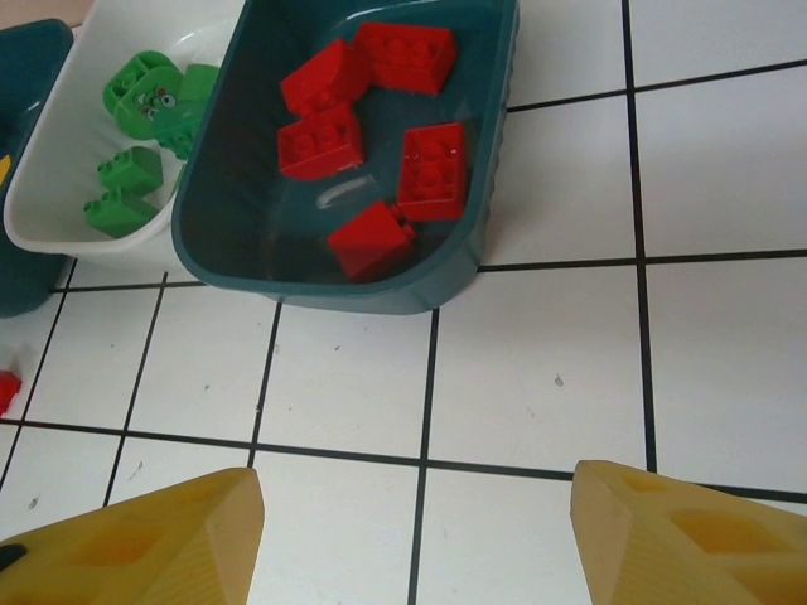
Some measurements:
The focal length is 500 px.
Q1. Suppose the picture is shown in a mirror. Does the green lego at (133, 170) then appear on the right?
A1. yes

Q2. If the image centre were the origin and the x-axis pointed left, would the green lego at (133, 170)'s x value be negative or positive?
A2. positive

